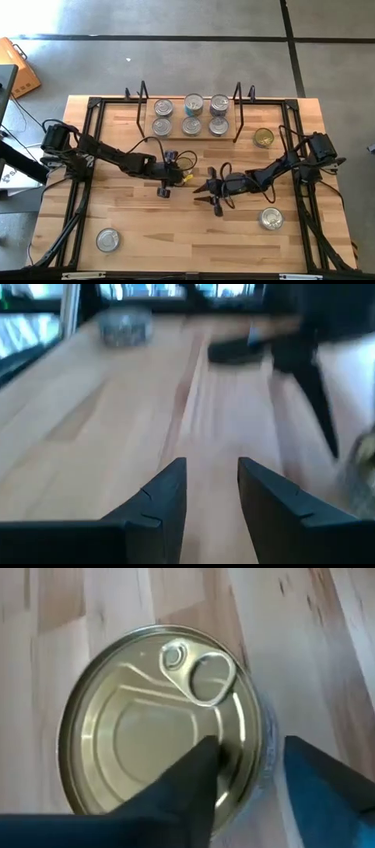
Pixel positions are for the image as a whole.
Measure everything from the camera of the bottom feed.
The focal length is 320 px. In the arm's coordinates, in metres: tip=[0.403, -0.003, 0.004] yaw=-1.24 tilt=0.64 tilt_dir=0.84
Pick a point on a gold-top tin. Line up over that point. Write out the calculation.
Gold-top tin: at (160, 729)
Where the gripper would land: (255, 752)
Gap right in the image ~ -0.030 m
Gap up in the image ~ 0.007 m
Image right, in the arm's axes = (cos(yaw), sin(yaw)) = (cos(-1.24), sin(-1.24)) = (0.325, -0.946)
Image up, in the arm's axes = (-sin(yaw), cos(yaw)) = (0.946, 0.325)
Move = gap right * image right + gap up * image up = -0.030 * (0.325, -0.946) + 0.007 * (0.946, 0.325) = (-0.003, 0.031) m
Target = tip + move = (0.403, -0.003) + (-0.003, 0.031) = (0.400, 0.028) m
Length of the move = sqrt((-0.003)**2 + 0.031**2) = 0.031 m
Lined up before moving (within 0.02 m)? 0.031 >= 0.02, so no
